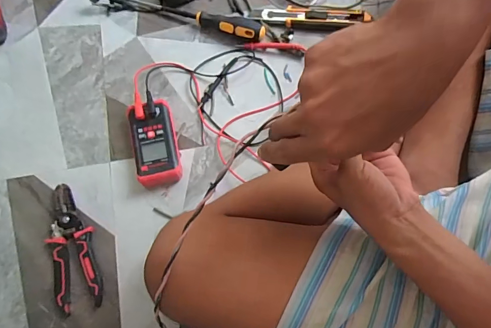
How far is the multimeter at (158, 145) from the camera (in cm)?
51.1
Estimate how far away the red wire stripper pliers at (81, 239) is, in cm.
48.0
